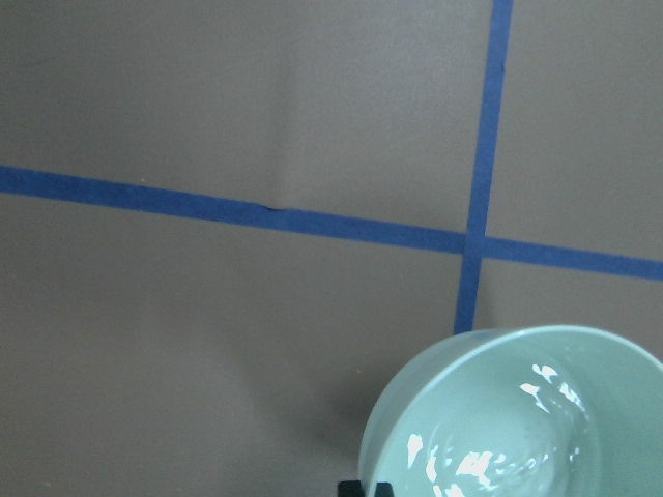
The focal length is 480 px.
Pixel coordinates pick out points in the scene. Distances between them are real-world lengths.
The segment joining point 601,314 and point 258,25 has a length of 21 cm.
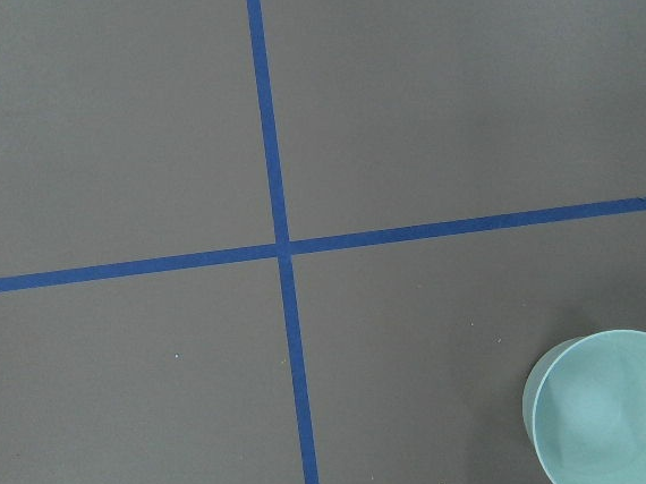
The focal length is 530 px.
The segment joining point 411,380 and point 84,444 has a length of 24 cm.
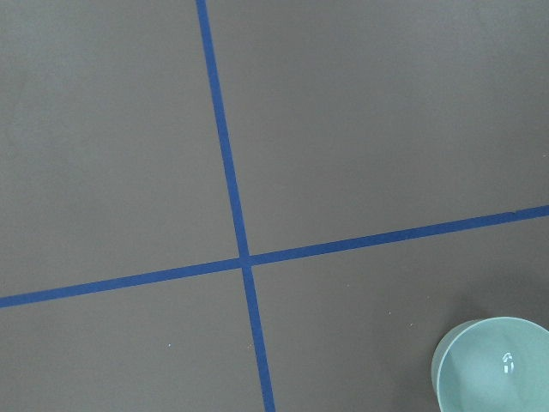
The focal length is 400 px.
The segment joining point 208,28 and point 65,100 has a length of 17 cm.
